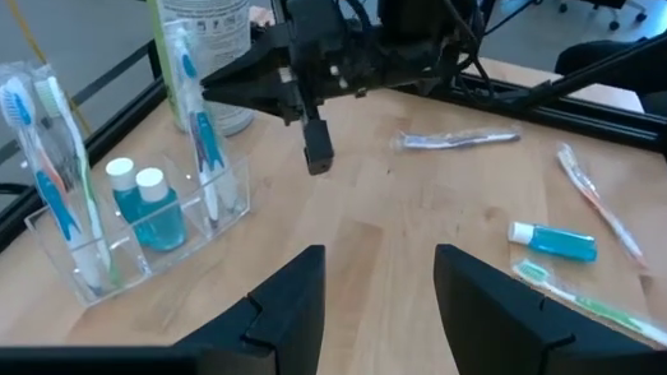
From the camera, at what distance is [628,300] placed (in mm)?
414

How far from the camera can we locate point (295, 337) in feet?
0.228

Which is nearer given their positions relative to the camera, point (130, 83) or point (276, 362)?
point (276, 362)

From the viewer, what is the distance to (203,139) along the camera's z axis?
1.319 ft

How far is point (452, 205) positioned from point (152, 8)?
394 millimetres

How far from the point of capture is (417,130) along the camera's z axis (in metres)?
0.584

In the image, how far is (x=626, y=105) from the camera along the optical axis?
26.27 inches

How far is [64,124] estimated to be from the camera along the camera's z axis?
0.337m

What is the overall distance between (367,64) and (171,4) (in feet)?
0.727

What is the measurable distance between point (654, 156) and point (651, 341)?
12.86 inches

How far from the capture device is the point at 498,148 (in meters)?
0.570

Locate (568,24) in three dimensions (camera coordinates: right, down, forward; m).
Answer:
(1.656, -1.147, 2.861)

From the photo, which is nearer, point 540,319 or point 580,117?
point 540,319

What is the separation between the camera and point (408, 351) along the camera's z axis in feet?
1.183

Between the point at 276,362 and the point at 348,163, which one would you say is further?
the point at 348,163

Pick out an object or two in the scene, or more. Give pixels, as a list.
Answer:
- holder [121, 226]

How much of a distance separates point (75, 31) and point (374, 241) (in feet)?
8.602

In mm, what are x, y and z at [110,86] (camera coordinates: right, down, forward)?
(-1094, -497, 2030)
